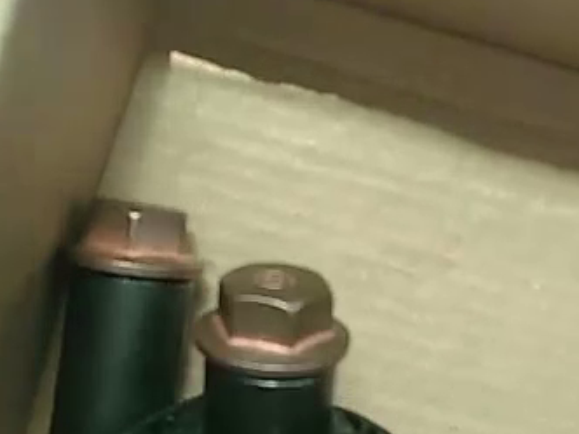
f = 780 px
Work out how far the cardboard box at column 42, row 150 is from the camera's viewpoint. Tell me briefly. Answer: 96 mm.
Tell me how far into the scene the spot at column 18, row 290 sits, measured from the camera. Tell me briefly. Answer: That's 102 mm.
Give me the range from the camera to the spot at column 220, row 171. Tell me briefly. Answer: 129 mm or so.
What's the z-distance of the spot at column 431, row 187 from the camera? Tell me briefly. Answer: Depth: 131 mm.
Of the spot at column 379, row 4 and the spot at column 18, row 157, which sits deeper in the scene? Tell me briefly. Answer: Probably the spot at column 379, row 4.
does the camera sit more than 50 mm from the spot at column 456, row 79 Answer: yes
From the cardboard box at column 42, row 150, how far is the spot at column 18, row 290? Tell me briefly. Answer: Looks like 19 mm.
